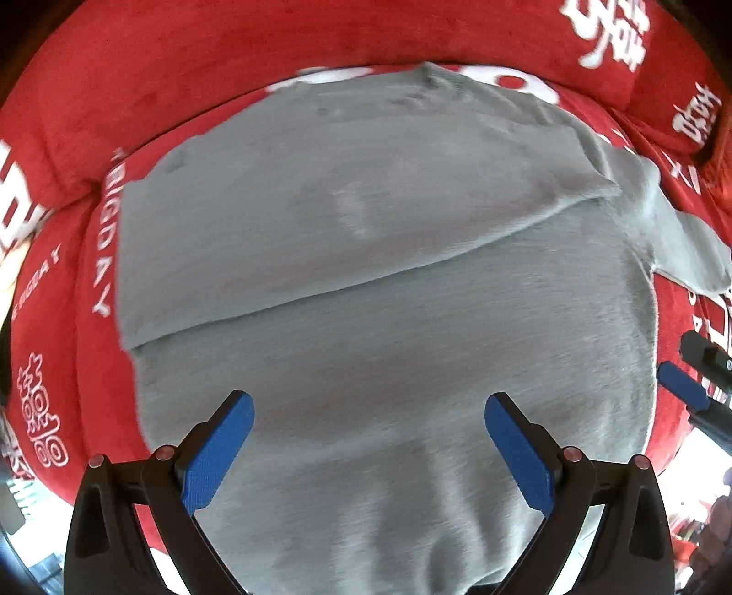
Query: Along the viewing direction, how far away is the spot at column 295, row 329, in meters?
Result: 0.162 m
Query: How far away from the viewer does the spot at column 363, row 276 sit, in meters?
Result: 0.166 m
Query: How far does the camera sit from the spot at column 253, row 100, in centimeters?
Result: 20.5 cm
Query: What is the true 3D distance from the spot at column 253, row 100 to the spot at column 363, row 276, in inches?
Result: 8.6 in
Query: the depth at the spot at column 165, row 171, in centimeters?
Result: 18.9 cm
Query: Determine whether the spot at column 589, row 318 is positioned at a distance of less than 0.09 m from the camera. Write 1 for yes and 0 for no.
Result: 0
